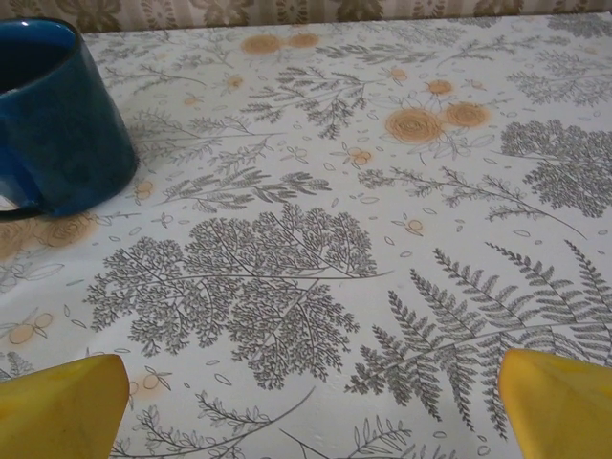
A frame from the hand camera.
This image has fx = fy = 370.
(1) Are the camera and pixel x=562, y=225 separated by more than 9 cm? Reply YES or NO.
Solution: YES
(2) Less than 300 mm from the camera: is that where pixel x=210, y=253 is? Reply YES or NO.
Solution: YES
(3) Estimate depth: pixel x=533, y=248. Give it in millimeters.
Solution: 203 mm
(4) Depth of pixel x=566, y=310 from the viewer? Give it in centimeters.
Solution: 18.0 cm
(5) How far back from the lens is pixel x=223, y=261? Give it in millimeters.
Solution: 208 mm
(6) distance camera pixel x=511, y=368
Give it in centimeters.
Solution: 8.9 cm
